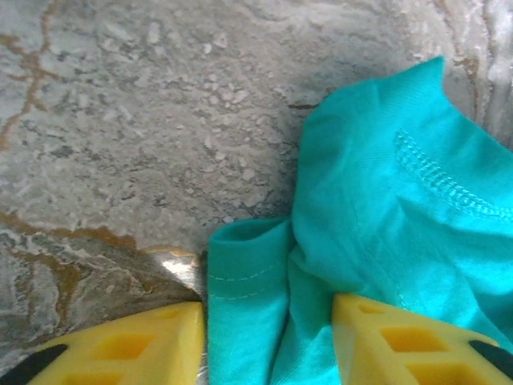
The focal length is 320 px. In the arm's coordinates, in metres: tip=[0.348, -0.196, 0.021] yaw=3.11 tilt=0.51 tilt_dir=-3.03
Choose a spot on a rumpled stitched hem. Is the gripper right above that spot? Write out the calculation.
Rumpled stitched hem: pixel (240, 273)
Spot straight below the gripper: (264, 311)
Error right in the image ≈ -0.009 m
Error up in the image ≈ 0.019 m
Image right, in the arm's axes = (cos(yaw), sin(yaw)) = (cos(3.11), sin(3.11)) = (-1.000, 0.032)
Image up, in the arm's axes = (-sin(yaw), cos(yaw)) = (-0.032, -1.000)
Move = error right × image right + error up × image up = -0.009 × (-1.000, 0.032) + 0.019 × (-0.032, -1.000) = (0.008, -0.019) m
New position = tip + move = (0.348, -0.196) + (0.008, -0.019) = (0.356, -0.215) m
Length of the move = √(0.008² + (-0.019)²) = 0.021 m
Lined up (within 0.02 m)? 0.021 ≥ 0.02, so no
